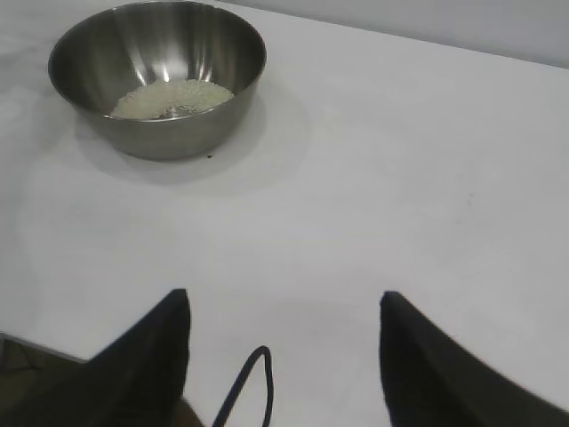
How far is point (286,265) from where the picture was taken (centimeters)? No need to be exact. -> 39 centimeters.
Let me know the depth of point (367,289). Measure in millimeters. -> 378 millimeters.
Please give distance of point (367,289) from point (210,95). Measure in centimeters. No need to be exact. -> 29 centimeters.
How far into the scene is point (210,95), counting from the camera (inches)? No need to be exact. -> 21 inches.
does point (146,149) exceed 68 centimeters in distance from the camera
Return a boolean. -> False
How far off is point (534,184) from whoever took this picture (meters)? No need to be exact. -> 0.46 meters.
